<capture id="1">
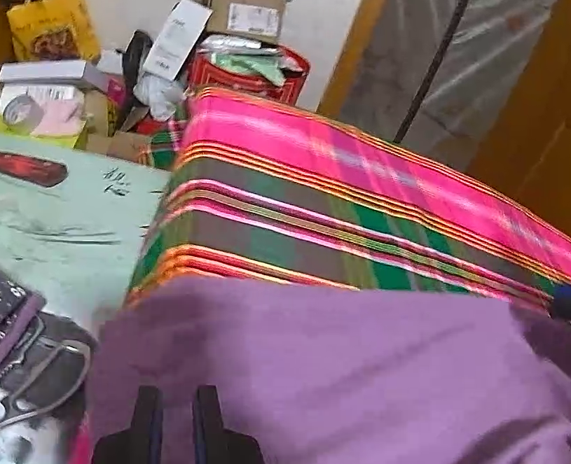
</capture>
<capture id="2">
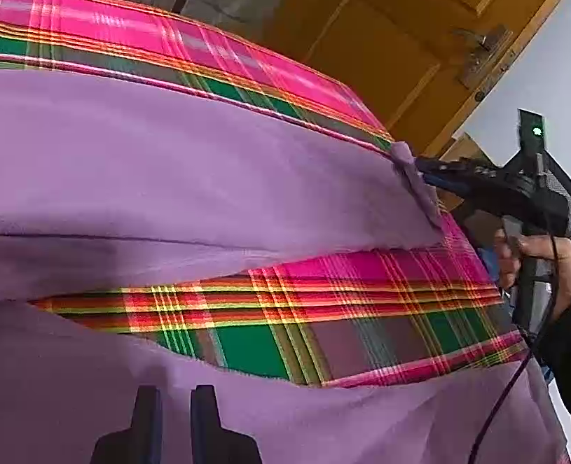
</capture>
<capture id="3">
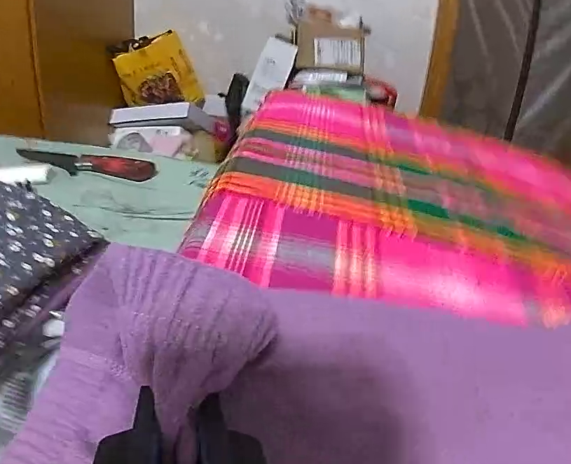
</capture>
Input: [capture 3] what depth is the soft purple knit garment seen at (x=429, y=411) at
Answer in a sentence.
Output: The depth of the soft purple knit garment seen at (x=429, y=411) is 0.156 meters.
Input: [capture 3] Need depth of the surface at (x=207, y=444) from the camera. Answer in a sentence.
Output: The surface at (x=207, y=444) appears at a camera distance of 0.087 meters.
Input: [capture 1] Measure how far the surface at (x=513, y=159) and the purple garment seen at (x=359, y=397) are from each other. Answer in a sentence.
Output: The surface at (x=513, y=159) and the purple garment seen at (x=359, y=397) are 1.638 meters apart.
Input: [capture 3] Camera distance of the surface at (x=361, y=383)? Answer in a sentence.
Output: The surface at (x=361, y=383) appears at a camera distance of 0.159 meters.
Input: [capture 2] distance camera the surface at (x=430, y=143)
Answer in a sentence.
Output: The range from the camera to the surface at (x=430, y=143) is 0.962 meters.
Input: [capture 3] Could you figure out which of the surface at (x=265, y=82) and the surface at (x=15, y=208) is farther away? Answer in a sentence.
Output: Of the surface at (x=265, y=82) and the surface at (x=15, y=208), the one sitting further away is the surface at (x=265, y=82).
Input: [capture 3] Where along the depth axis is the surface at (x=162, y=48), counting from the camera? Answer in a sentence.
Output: Looking through the camera, the surface at (x=162, y=48) is about 1.169 meters away.
